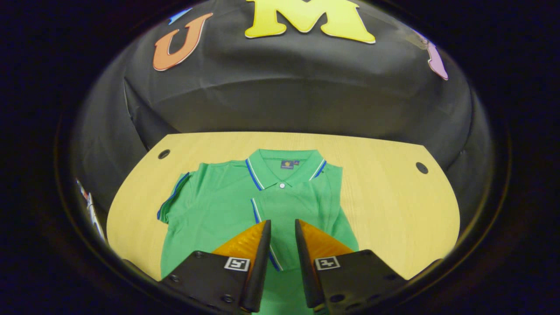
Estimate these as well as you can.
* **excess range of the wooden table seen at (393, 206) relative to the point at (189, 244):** 0.04 m
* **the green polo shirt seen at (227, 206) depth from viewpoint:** 0.23 m
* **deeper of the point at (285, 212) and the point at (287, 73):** the point at (287, 73)
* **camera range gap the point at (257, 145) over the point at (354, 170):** 0.09 m
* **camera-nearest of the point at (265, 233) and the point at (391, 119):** the point at (265, 233)
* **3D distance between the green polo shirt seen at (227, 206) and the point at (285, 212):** 0.11 m
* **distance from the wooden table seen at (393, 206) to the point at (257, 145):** 0.38 m
